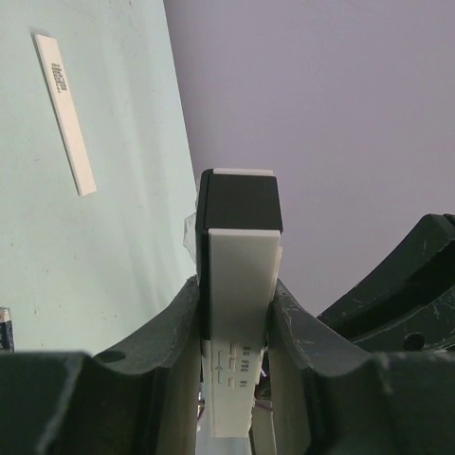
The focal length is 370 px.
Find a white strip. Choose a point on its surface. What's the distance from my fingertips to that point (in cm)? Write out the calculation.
Where the fingertips would meet: at (236, 274), depth ≈ 14.9 cm
White strip: at (49, 51), depth ≈ 34.6 cm
Forward = object depth - fingertip depth = 34.6 - 14.9 = 19.7 cm
Right of the fingertips ≈ -17.9 cm
Down from the fingertips ≈ -18.6 cm
Straight-line distance = sqrt(forward^2 + right^2 + down^2) = sqrt(19.7^2 + (-17.9)^2 + (-18.6)^2) = 32.5 cm
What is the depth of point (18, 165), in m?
0.295
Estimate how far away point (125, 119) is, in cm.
48.6
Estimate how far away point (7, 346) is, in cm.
25.4
